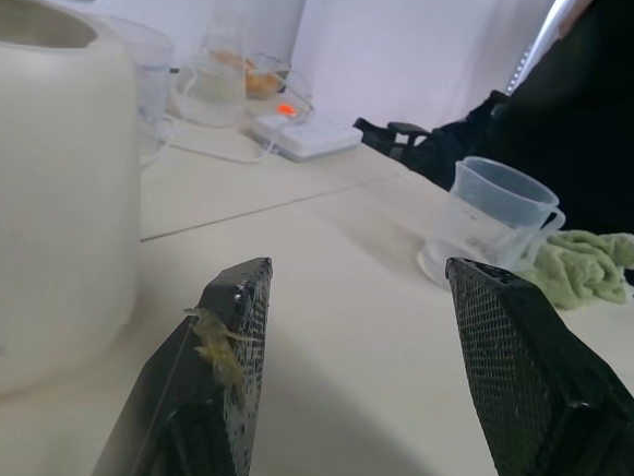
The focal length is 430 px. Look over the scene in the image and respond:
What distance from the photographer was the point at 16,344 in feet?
0.564

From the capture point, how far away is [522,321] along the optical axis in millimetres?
70

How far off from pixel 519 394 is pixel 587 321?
0.451m

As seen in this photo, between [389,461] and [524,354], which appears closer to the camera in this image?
[524,354]

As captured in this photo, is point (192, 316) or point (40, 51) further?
point (40, 51)

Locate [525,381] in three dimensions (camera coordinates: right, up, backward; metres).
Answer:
(0.032, -0.022, -0.066)

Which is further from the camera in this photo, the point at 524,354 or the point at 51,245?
the point at 51,245

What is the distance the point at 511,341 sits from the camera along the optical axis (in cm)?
7.0

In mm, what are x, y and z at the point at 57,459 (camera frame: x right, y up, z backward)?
(-101, -86, -164)

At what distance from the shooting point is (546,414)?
61 mm

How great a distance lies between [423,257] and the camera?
0.426 m

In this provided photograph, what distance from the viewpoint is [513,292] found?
0.076 m

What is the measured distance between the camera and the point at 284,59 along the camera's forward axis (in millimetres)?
1006

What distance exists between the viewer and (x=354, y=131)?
663mm

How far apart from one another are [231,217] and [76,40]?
0.205m

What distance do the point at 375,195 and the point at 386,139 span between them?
597 millimetres

